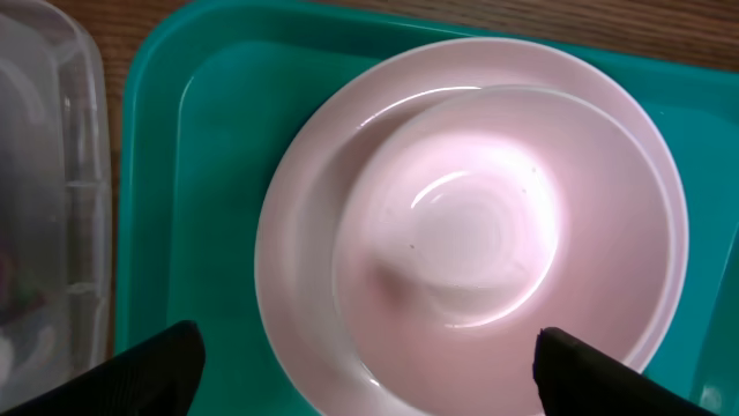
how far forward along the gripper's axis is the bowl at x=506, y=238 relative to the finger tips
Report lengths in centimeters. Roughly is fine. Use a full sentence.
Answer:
Looking down the gripper's axis, the fingertips are behind the bowl at x=506, y=238 by 8 cm.
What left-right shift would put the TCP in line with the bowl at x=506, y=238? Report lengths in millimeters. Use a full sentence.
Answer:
The arm's lateral step to align the jaws with the bowl at x=506, y=238 is 64 mm right.
